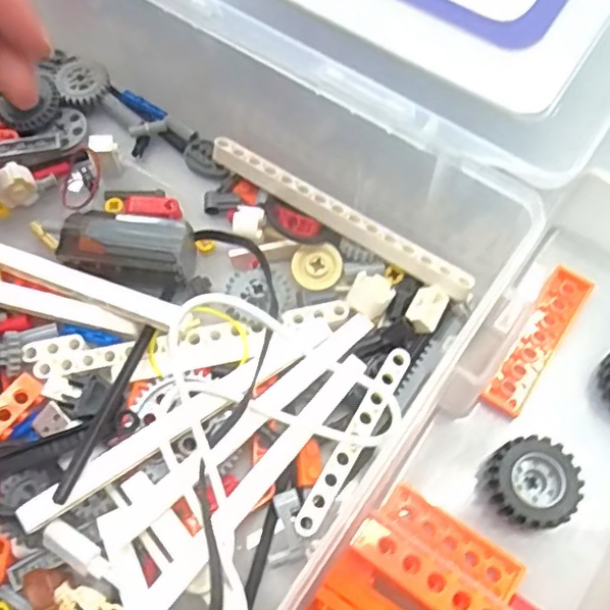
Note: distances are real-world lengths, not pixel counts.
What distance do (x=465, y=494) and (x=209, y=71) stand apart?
0.685 ft

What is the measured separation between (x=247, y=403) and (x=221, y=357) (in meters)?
0.03

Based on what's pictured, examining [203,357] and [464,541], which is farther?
[203,357]

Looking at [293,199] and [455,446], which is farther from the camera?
[293,199]

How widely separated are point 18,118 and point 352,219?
0.15 m

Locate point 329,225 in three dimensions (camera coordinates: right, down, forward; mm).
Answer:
(10, -31, 246)

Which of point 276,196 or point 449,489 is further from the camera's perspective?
point 276,196

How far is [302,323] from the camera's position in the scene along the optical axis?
23.4 cm

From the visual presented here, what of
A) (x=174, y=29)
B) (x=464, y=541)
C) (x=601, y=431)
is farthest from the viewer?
(x=174, y=29)

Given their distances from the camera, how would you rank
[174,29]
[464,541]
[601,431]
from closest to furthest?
[464,541] < [601,431] < [174,29]

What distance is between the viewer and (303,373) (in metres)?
0.22

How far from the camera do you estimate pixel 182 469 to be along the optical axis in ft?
0.66

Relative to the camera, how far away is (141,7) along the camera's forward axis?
291 millimetres

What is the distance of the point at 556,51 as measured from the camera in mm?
205

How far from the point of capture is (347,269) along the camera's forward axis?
24.4cm

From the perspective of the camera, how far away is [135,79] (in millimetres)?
290

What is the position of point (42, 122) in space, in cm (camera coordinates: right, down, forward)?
(-11.5, -7.9, 27.1)

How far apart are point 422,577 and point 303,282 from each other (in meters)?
0.12

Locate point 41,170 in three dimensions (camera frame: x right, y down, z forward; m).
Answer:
(-0.114, -0.058, 0.268)

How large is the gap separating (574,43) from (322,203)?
102 mm

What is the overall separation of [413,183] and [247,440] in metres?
0.12

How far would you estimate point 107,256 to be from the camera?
23.3cm

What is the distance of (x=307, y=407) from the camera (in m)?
0.22
